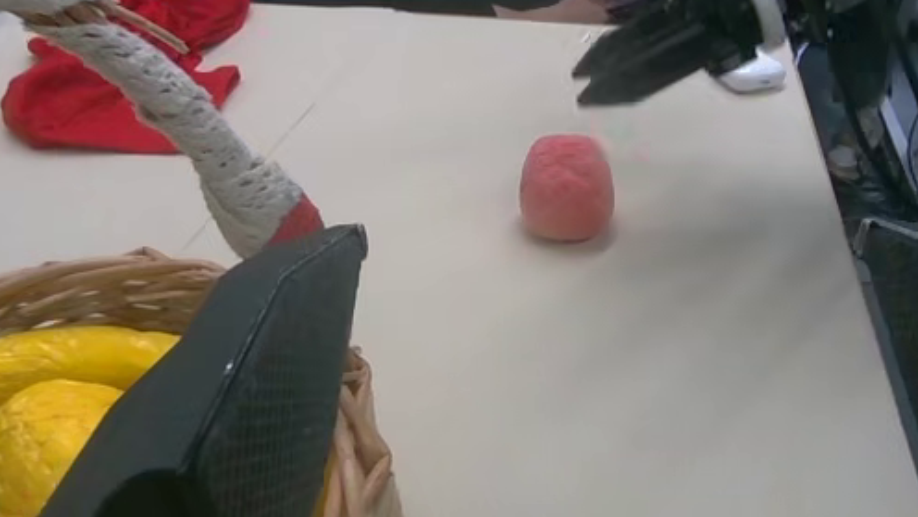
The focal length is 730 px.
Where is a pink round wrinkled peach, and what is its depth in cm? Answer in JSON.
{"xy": [565, 189], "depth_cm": 41.7}
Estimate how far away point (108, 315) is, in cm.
27.6
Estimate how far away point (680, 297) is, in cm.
39.6
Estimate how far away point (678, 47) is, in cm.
36.0
